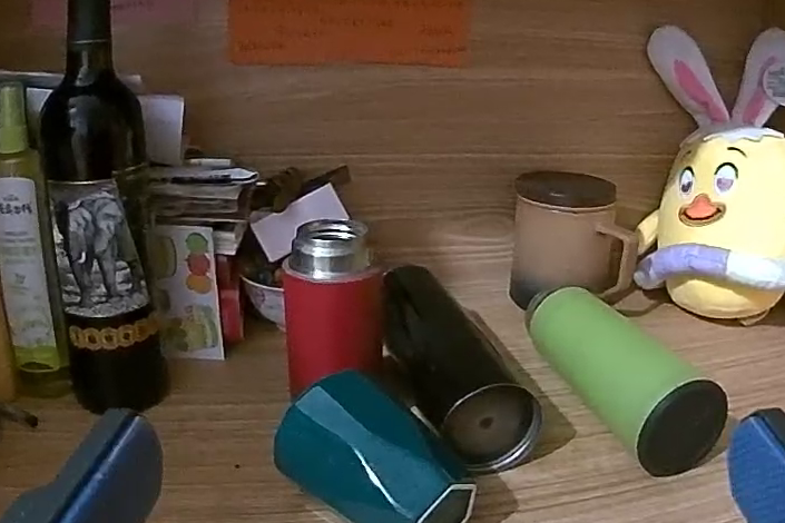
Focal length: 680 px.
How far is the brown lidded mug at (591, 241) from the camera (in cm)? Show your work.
Real size ≈ 10.7 cm
Opposite edges: (513, 238), (635, 243)
Apparent size = √((635 − 513)² + (243 − 238)²) = 122 px
Depth = focal length × real size / apparent size = 680 × 10.7 / 122 = 59.6 cm
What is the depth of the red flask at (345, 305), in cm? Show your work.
Real size ≈ 5.9 cm
Opposite edges: (284, 310), (383, 302)
Apparent size = √((383 − 284)² + (310 − 302)²) = 99 px
Depth = focal length × real size / apparent size = 680 × 5.9 / 99 = 40.5 cm
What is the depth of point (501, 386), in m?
0.375
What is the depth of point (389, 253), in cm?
63.5
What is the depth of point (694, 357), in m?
0.535
